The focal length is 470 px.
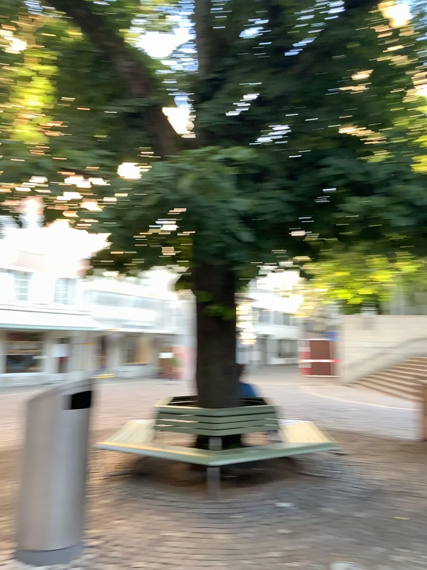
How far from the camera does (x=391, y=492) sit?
4.51 m

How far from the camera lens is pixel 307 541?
11.3 ft

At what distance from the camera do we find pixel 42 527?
3.16 metres

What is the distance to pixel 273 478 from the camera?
484 centimetres

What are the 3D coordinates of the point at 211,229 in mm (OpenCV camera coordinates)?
(-14, -510, 4887)

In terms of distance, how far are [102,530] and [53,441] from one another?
1017mm

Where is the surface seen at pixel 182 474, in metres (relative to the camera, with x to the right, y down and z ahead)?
(-0.32, 2.04, 4.95)

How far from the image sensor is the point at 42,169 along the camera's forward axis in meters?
4.03

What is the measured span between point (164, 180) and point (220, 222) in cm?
98

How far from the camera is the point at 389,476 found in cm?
498

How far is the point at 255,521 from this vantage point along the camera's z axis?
379cm

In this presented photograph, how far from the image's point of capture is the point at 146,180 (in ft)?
13.3

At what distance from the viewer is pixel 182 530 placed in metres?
3.61

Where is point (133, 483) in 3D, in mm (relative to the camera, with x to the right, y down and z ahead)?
(-786, 2027, 4703)
